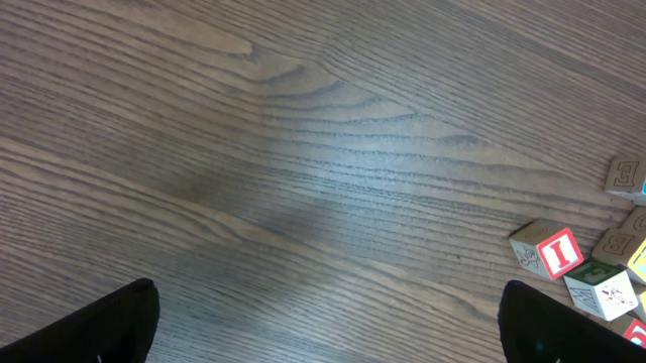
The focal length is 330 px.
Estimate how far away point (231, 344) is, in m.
0.24
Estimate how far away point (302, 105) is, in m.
0.24
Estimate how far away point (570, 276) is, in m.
0.26
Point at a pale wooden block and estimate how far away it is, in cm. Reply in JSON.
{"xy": [543, 242], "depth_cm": 23.5}
